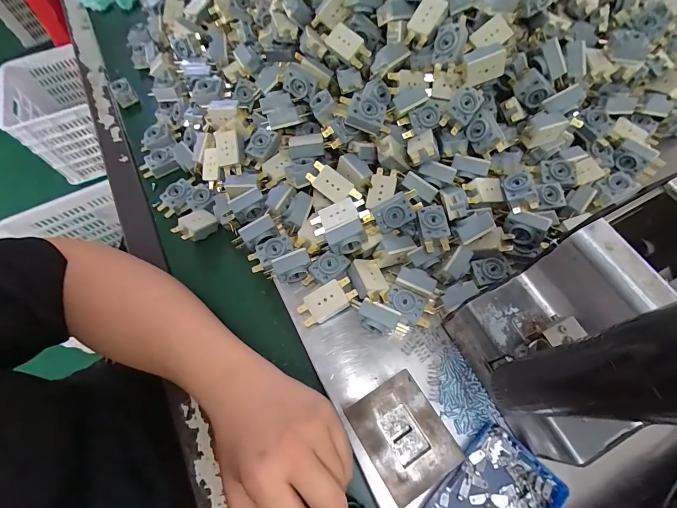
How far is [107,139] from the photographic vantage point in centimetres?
49.2

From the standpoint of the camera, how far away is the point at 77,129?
1245 millimetres

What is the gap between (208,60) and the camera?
0.470 metres

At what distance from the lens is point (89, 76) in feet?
1.790

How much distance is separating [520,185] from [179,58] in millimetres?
488

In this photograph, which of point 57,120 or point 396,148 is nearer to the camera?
point 396,148

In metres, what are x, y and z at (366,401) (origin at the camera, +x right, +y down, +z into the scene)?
(0.023, 0.122, 0.283)

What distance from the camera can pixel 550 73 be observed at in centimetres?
36.1

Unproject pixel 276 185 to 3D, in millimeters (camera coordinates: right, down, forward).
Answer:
(-68, -75, 375)

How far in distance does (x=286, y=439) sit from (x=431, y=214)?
0.760 ft

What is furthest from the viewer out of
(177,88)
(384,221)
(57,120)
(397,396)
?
(57,120)

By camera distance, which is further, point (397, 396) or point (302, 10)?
point (302, 10)

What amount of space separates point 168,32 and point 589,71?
575 mm

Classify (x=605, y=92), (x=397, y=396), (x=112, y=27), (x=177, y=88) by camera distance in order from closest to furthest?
(x=397, y=396)
(x=605, y=92)
(x=177, y=88)
(x=112, y=27)

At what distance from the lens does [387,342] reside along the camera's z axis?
326 mm

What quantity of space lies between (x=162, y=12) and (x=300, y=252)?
1.601ft

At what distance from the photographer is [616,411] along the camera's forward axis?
14.1 centimetres

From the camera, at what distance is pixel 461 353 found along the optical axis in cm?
31.9

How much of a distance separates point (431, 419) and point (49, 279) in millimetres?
345

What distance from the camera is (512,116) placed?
376 millimetres

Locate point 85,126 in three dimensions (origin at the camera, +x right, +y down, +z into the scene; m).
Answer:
(-0.926, -0.466, 1.248)

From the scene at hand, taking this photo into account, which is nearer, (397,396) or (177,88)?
(397,396)

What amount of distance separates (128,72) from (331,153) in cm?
39.4
